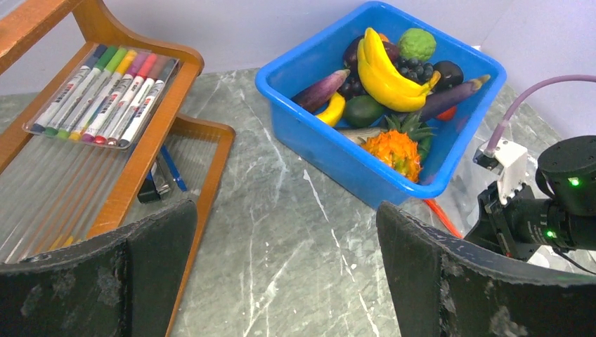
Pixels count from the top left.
### Estimate how far from the lens pixel (578, 170) is.
That's 0.279 m.

### What's the distance to pixel (278, 276) from the camera position?
The camera is 0.414 m from pixel (278, 276).

### Pixel (449, 112) is how far from the camera?
About 0.602 m.

### Of pixel (17, 65) and pixel (117, 21), which one is farther from the camera?
Pixel (17, 65) is deeper.

### I'd like the distance from the camera to pixel (122, 269).
It's 0.086 m away.

### I'd like to know the distance between pixel (122, 269) and pixel (578, 170).
Close to 0.368 m.

### Estimate the camera's range to pixel (234, 190).
About 0.477 m.

